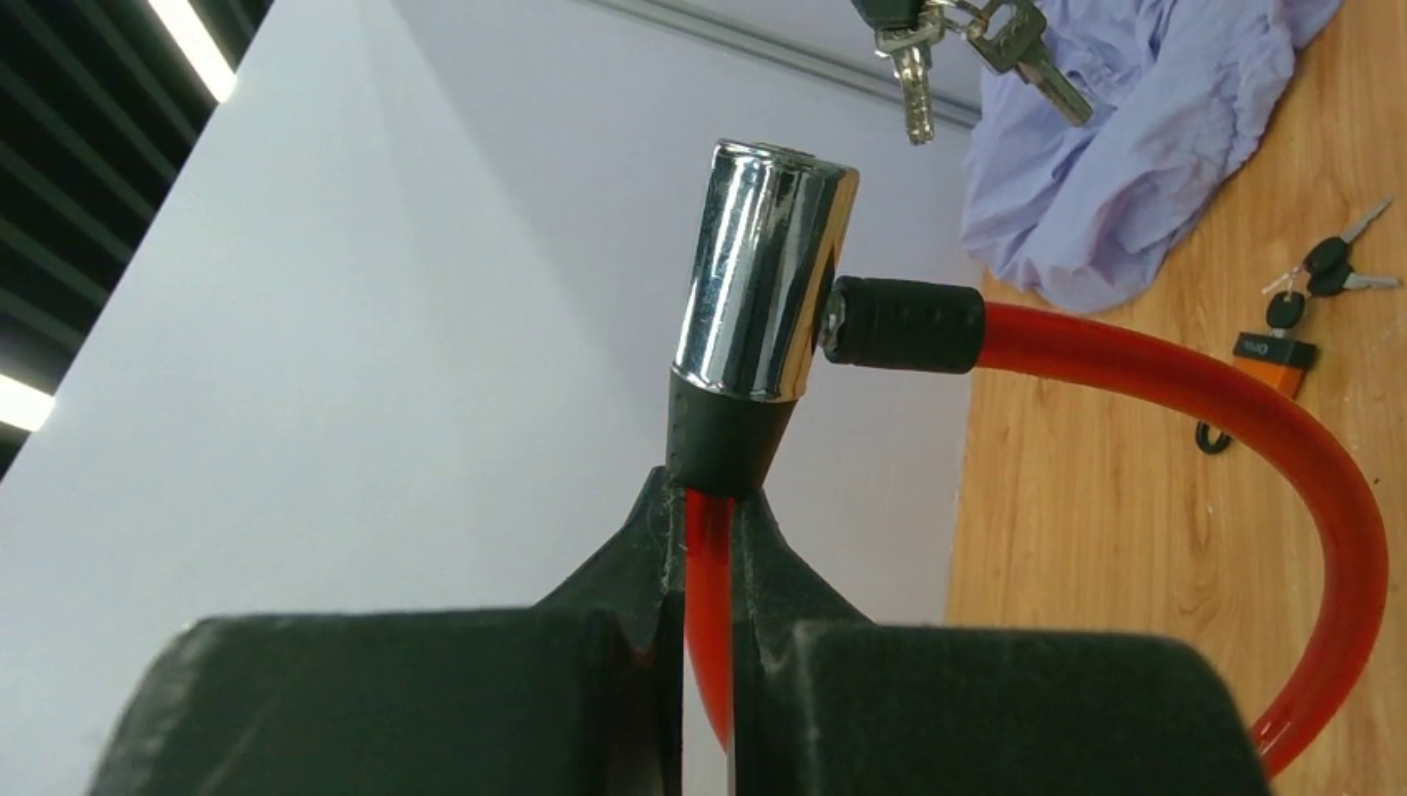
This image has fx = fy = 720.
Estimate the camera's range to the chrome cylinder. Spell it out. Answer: Eleven centimetres
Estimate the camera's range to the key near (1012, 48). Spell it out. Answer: Eighteen centimetres
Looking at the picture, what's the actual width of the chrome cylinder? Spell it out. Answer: Two centimetres
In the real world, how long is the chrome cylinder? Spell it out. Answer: Four centimetres
